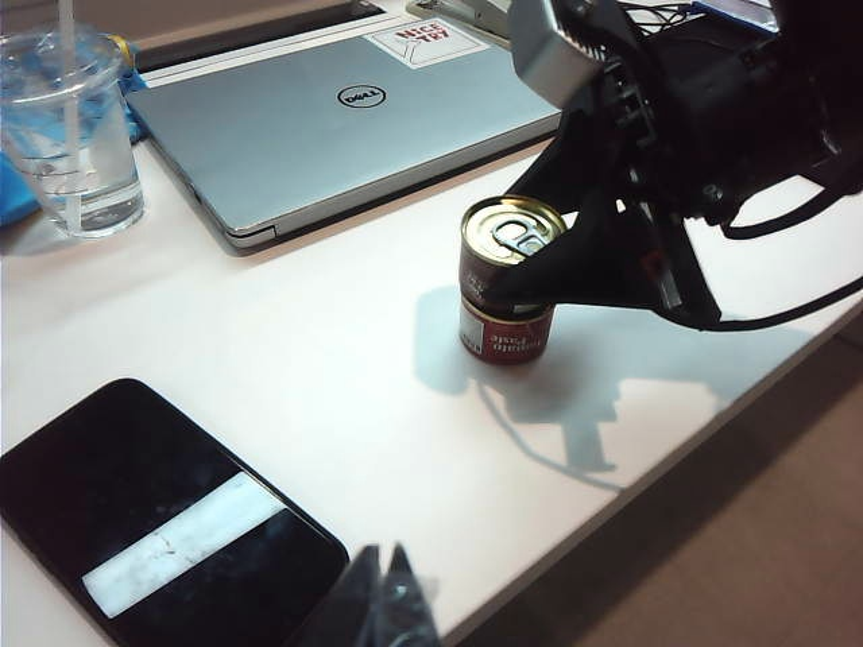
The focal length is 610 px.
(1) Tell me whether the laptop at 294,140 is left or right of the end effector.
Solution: Left
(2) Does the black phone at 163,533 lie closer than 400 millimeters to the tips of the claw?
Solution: Yes
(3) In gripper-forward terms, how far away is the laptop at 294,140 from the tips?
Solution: 409 millimeters
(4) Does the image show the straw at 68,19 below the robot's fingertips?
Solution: No
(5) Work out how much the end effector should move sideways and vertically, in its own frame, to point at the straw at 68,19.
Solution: Left by 216 millimeters, up by 62 millimeters
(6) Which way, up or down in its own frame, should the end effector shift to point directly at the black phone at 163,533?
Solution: Down
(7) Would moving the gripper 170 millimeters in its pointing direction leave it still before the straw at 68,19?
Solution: Yes
